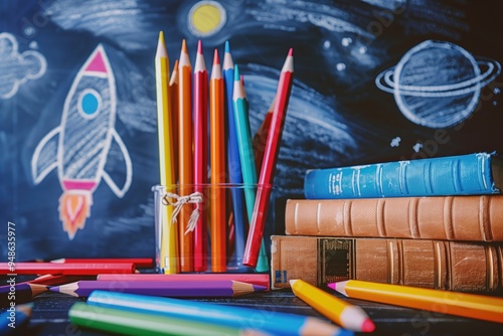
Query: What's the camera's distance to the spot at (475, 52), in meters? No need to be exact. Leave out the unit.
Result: 0.61
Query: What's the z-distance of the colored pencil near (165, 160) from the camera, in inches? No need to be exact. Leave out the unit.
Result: 22
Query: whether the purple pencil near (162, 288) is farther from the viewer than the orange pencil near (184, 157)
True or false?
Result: False.
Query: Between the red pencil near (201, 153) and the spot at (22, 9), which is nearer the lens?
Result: red pencil near (201, 153)
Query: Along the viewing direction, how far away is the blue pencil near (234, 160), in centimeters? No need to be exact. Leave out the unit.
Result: 57
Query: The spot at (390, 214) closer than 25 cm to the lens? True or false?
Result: False.
